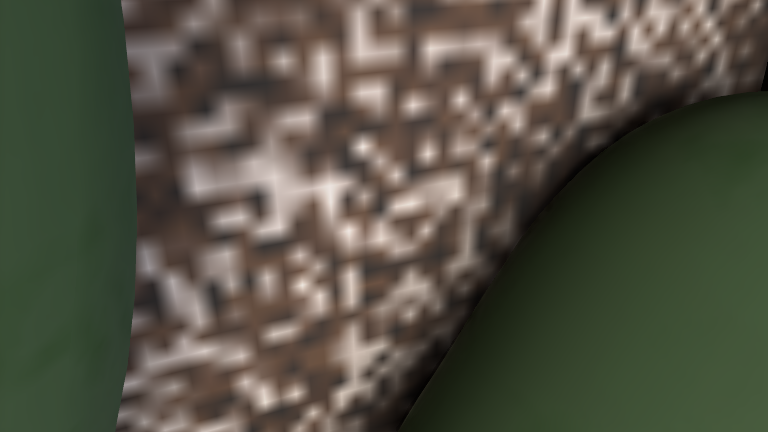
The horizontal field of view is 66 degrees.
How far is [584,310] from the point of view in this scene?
228 mm

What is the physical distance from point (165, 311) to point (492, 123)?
6.71 inches

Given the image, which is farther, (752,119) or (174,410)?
(174,410)

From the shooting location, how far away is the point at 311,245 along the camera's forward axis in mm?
269

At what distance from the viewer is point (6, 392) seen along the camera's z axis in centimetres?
9.1

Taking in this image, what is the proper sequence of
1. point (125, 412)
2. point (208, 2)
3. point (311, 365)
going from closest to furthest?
point (208, 2) → point (125, 412) → point (311, 365)

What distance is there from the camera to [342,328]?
295 mm

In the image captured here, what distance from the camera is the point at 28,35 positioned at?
0.244ft

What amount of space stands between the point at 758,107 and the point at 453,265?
0.151 m

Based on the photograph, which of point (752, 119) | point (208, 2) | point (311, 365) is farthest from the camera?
point (311, 365)

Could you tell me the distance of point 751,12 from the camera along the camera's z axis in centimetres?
31.1

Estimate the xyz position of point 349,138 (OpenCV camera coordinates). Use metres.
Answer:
(-0.015, -0.033, 0.254)

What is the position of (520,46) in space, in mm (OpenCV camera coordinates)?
(62, -77, 267)

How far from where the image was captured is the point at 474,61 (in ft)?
0.859

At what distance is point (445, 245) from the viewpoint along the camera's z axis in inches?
11.73

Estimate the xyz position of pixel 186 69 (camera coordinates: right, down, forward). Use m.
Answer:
(-0.073, -0.054, 0.218)

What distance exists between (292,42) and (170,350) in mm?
145

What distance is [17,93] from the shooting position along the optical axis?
0.248ft

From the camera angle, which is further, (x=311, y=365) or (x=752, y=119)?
(x=311, y=365)

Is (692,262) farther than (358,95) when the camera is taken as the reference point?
No

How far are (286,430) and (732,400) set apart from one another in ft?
0.678

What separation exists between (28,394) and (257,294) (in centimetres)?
17.3

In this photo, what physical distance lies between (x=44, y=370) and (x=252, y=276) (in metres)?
0.167
